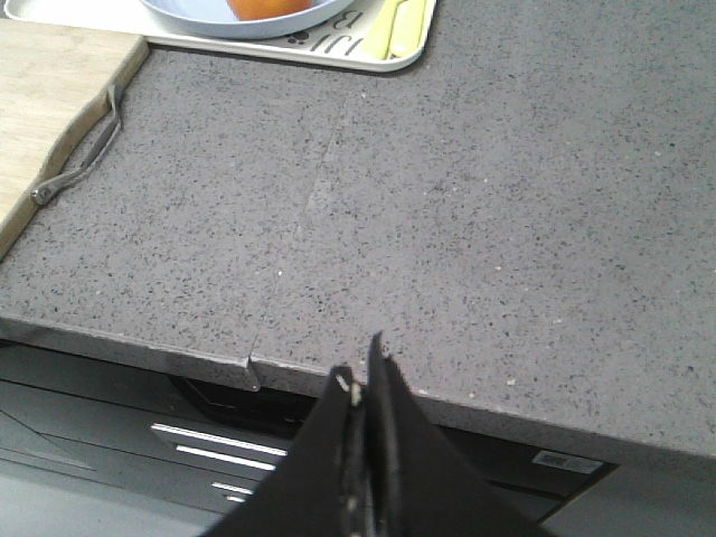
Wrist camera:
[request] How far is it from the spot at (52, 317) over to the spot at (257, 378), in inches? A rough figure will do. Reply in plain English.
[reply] The vector from the spot at (52, 317) to the spot at (257, 378) has a length of 5 in.
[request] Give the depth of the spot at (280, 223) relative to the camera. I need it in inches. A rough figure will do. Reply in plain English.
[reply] The camera is separated from the spot at (280, 223) by 14 in.
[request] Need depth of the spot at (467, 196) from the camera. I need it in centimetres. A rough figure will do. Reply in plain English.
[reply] The camera sees the spot at (467, 196) at a depth of 37 cm.
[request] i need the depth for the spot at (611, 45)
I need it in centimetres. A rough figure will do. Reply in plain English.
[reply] The spot at (611, 45) is at a depth of 45 cm.
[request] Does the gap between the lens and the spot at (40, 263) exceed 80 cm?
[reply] No
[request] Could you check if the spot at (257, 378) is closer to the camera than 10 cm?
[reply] No
